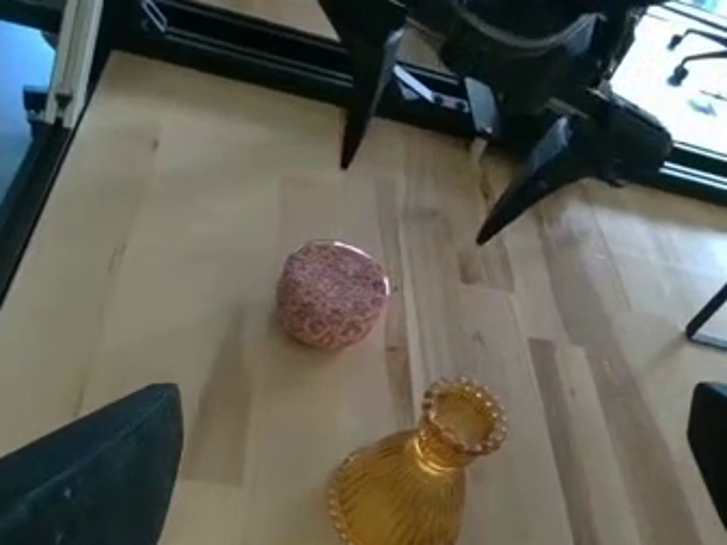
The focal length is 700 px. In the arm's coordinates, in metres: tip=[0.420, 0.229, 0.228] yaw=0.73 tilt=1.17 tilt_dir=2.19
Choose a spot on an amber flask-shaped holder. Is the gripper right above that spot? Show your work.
Amber flask-shaped holder: at (398, 490)
Where the gripper would land: below the image
Error right in the image ≈ 0.049 m
Error up in the image ≈ 0.105 m
Image right, in the arm's axes = (cos(yaw), sin(yaw)) = (cos(0.73), sin(0.73)) = (0.745, 0.667)
Image up, in the arm's axes = (-sin(yaw), cos(yaw)) = (-0.667, 0.745)
Move = error right × image right + error up × image up = 0.049 × (0.745, 0.667) + 0.105 × (-0.667, 0.745) = (-0.034, 0.111) m
New position = tip + move = (0.420, 0.229) + (-0.034, 0.111) = (0.386, 0.340) m
Distance to move = √((-0.034)² + 0.111²) = 0.116 m
Lined up (within 0.02 m)? 0.116 ≥ 0.02, so no
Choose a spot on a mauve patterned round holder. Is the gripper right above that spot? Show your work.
Mauve patterned round holder: at (335, 285)
Where the gripper would land: below the image
Error right in the image ≈ 0.010 m
Error up in the image ≈ 0.222 m
Image right, in the arm's axes = (cos(yaw), sin(yaw)) = (cos(0.73), sin(0.73)) = (0.745, 0.667)
Image up, in the arm's axes = (-sin(yaw), cos(yaw)) = (-0.667, 0.745)
Move = error right × image right + error up × image up = 0.010 × (0.745, 0.667) + 0.222 × (-0.667, 0.745) = (-0.141, 0.172) m
New position = tip + move = (0.420, 0.229) + (-0.141, 0.172) = (0.279, 0.401) m
Distance to move = √((-0.141)² + 0.172²) = 0.222 m
Lined up (within 0.02 m)? 0.222 ≥ 0.02, so no
